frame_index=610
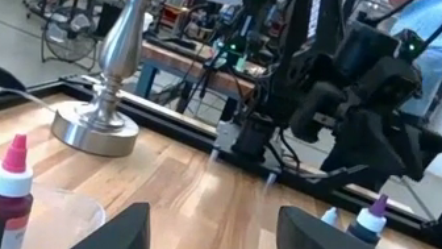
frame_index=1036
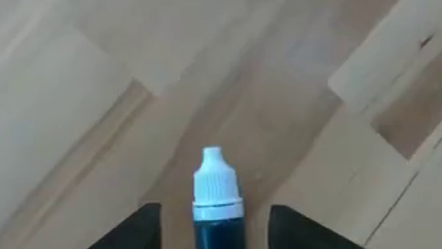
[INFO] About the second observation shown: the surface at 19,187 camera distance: 153 mm
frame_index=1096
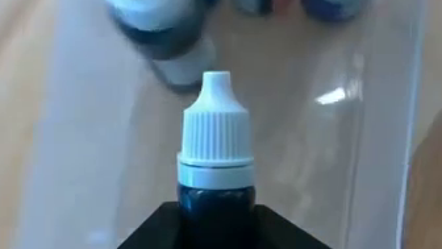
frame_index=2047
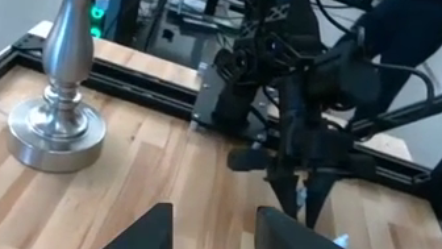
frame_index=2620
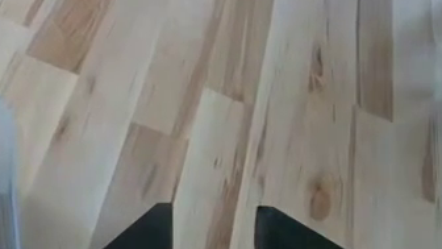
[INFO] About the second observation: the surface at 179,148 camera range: 166 mm
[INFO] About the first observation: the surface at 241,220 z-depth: 577 mm
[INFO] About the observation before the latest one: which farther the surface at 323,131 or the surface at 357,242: the surface at 357,242
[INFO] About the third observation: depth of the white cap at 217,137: 93 mm
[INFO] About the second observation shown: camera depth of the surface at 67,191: 156 mm
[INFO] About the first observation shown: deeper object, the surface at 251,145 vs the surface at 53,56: the surface at 53,56
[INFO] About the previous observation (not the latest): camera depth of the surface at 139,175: 578 mm
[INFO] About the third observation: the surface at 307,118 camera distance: 227 mm
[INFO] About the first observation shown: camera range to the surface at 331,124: 503 mm
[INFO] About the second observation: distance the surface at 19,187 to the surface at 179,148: 63 mm
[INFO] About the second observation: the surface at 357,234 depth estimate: 175 mm
